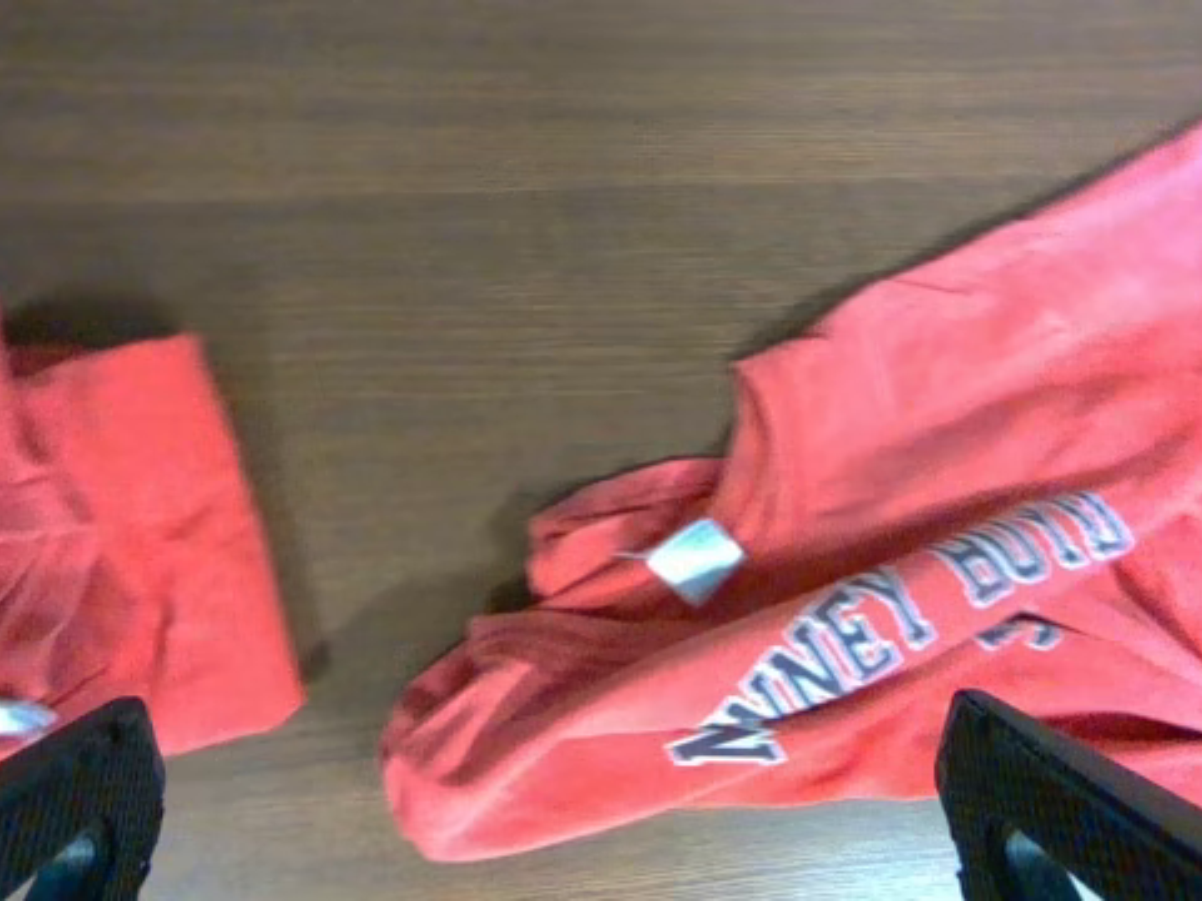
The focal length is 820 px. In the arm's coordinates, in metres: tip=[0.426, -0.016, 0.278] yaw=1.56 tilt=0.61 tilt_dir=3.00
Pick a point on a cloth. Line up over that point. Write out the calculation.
Cloth: pixel (11, 539)
Where the gripper would land: (499, 617)
Error right in the image ≈ -0.196 m
Error up in the image ≈ 0.031 m
Image right, in the arm's axes = (cos(yaw), sin(yaw)) = (cos(1.56), sin(1.56)) = (0.011, 1.000)
Image up, in the arm's axes = (-sin(yaw), cos(yaw)) = (-1.000, 0.011)
Move = error right * image right + error up * image up = -0.196 * (0.011, 1.000) + 0.031 * (-1.000, 0.011) = (-0.033, -0.196) m
Target = tip + move = (0.426, -0.016) + (-0.033, -0.196) = (0.393, -0.212) m
Length of the move = sqrt((-0.033)^2 + (-0.196)^2) = 0.199 m
Already lined up (within 0.02 m)? 0.199 >= 0.02, so no
